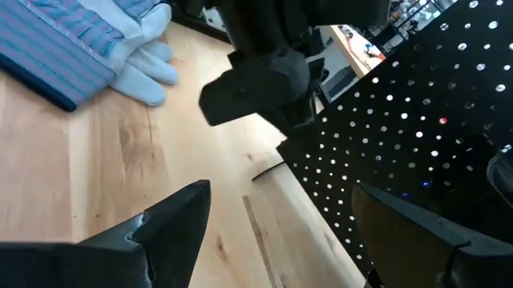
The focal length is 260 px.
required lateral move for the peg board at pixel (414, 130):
right
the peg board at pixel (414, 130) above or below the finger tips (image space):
above
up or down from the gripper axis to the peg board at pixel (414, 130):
down
